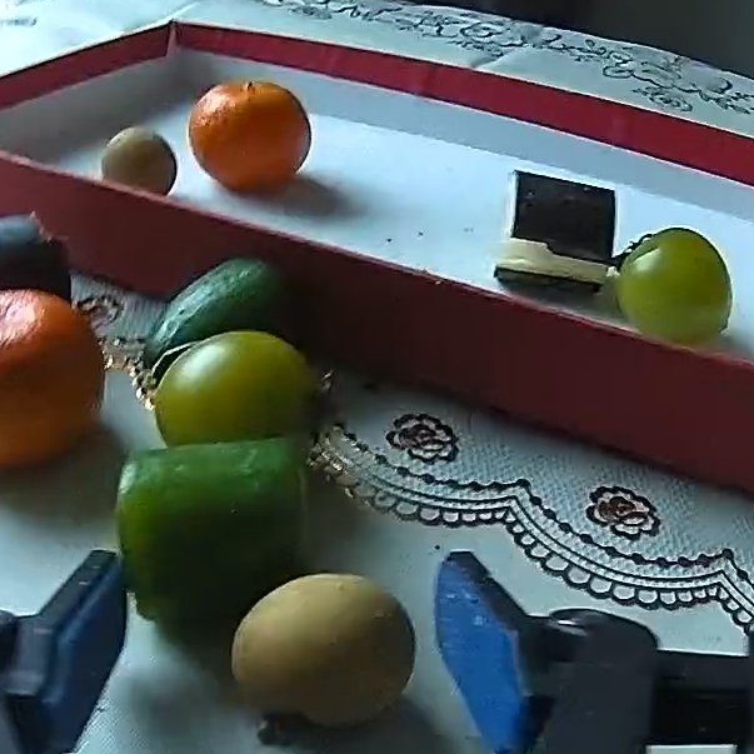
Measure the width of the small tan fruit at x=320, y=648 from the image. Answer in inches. 1.2
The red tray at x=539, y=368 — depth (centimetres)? 21.9
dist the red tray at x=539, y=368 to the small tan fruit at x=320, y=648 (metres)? 0.103
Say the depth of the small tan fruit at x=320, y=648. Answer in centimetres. 14.5
